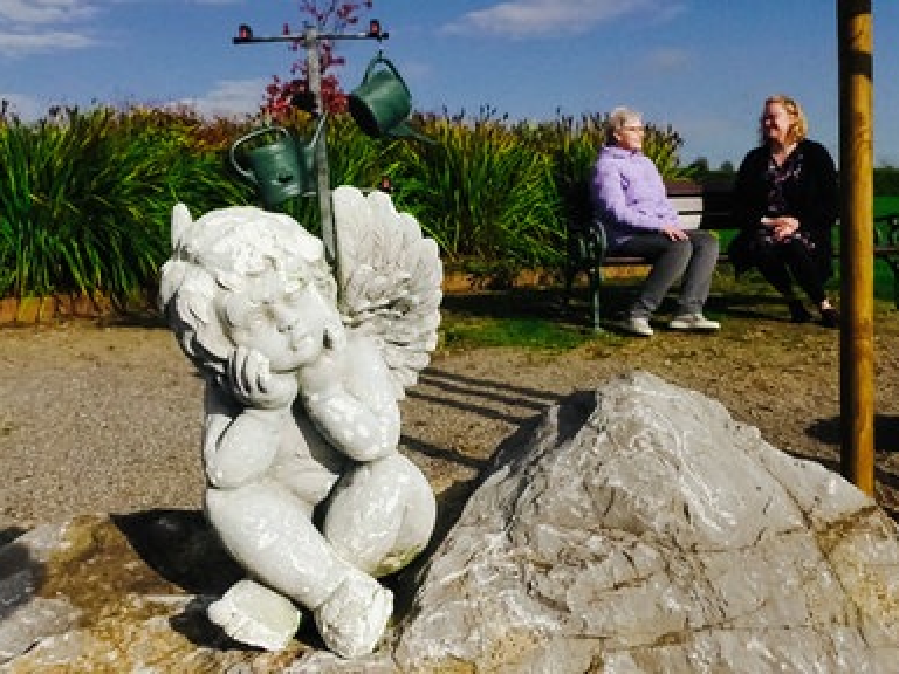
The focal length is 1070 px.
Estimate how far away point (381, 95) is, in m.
2.525
